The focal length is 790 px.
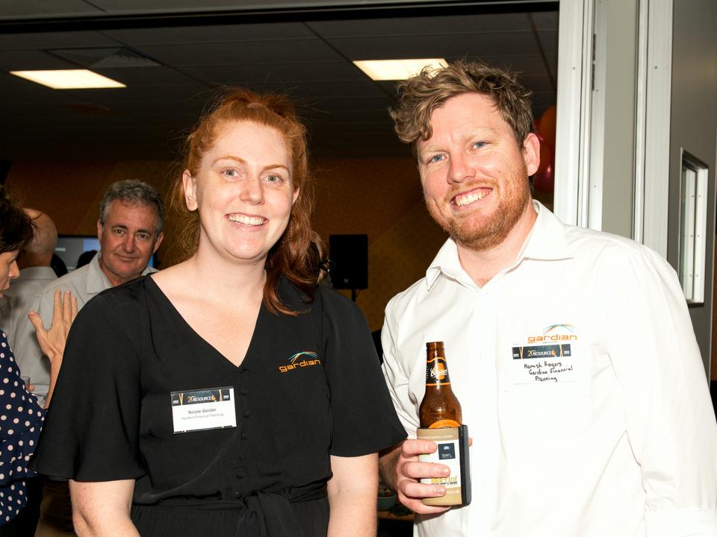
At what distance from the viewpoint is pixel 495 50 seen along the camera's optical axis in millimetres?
5732

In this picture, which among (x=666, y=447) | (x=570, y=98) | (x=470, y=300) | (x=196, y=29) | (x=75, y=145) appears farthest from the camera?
(x=75, y=145)

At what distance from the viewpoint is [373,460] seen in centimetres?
162

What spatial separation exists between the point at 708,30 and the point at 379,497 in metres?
1.99

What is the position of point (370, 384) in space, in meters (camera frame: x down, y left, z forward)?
(0.24, -0.03, 1.63)

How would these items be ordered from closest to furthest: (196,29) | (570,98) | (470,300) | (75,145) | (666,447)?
(666,447), (470,300), (570,98), (196,29), (75,145)

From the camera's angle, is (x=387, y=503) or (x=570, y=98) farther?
(x=387, y=503)

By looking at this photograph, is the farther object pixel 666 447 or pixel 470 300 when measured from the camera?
pixel 470 300

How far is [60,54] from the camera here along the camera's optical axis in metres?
6.06

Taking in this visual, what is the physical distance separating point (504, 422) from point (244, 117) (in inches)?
32.0

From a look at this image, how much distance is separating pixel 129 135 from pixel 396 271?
13.9 ft

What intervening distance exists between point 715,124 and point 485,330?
134 centimetres

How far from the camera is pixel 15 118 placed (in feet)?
28.8

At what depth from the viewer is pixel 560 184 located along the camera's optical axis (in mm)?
2162

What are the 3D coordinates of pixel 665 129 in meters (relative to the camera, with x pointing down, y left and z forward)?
(-0.37, -0.81, 2.07)

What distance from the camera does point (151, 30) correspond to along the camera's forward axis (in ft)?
17.7

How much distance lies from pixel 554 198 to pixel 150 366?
3.95ft

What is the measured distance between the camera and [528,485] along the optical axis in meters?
1.58

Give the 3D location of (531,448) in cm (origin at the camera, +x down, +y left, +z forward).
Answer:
(36, -35, 159)

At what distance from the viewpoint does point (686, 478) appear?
147 cm

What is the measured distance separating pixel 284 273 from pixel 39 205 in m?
12.0

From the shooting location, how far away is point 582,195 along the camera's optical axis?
2.14 m
